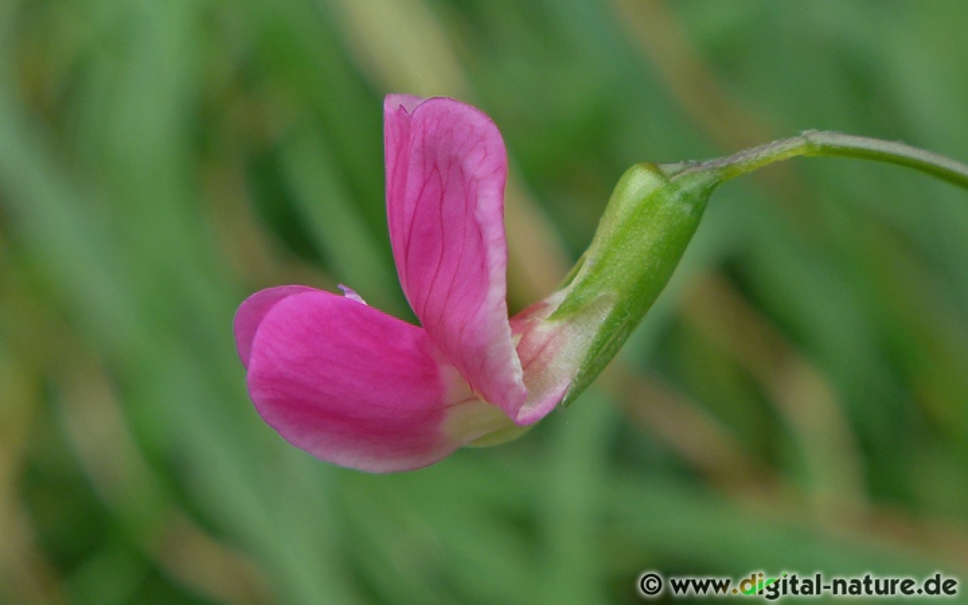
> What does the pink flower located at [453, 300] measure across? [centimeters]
1.1
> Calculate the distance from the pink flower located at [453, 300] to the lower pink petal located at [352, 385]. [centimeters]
0.4
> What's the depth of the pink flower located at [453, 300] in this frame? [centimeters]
4.9
